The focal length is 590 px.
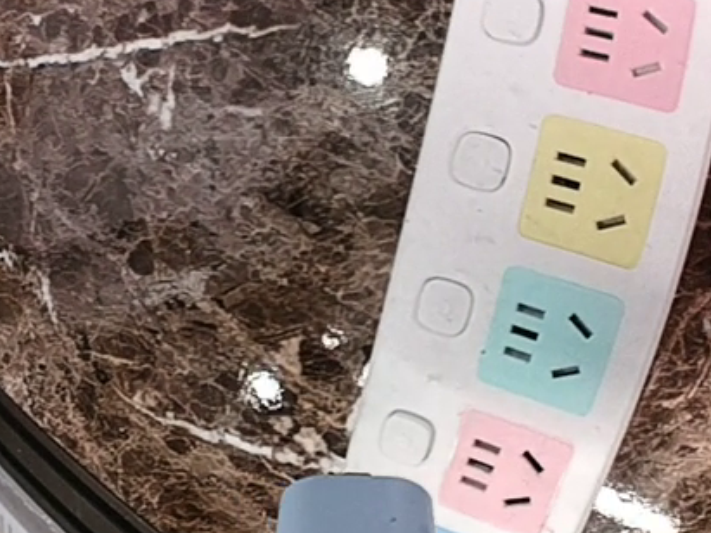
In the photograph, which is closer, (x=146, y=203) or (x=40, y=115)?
(x=146, y=203)

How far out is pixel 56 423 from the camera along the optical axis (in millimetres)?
295

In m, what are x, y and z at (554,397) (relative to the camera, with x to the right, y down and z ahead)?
(0.054, 0.035, 0.153)

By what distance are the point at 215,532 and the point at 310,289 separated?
0.13m

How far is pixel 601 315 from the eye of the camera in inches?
5.76

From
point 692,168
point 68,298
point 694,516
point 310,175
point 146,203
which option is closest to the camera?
point 692,168

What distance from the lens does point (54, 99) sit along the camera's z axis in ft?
0.90

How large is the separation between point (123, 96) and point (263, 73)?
78 mm

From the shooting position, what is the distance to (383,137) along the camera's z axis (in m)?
0.20

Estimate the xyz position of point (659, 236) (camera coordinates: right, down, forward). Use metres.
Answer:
(0.078, -0.009, 0.138)

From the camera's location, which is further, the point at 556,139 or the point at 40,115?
the point at 40,115

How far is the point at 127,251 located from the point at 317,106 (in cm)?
11.3

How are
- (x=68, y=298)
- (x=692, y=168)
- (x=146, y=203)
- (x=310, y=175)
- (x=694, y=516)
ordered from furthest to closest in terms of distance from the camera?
1. (x=68, y=298)
2. (x=146, y=203)
3. (x=310, y=175)
4. (x=694, y=516)
5. (x=692, y=168)

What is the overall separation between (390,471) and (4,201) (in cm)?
26.7

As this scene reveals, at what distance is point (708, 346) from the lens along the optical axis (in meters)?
0.16

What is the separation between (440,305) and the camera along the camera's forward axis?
16.5cm

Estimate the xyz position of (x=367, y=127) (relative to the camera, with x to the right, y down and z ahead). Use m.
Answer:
(0.004, -0.048, 0.202)

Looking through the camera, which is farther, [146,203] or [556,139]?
[146,203]

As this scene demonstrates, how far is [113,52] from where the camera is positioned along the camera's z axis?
0.829 feet

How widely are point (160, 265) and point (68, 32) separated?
0.14 meters

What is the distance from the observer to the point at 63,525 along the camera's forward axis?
0.30 metres

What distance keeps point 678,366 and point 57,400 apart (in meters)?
0.30

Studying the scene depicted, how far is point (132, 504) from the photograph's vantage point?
0.27 m
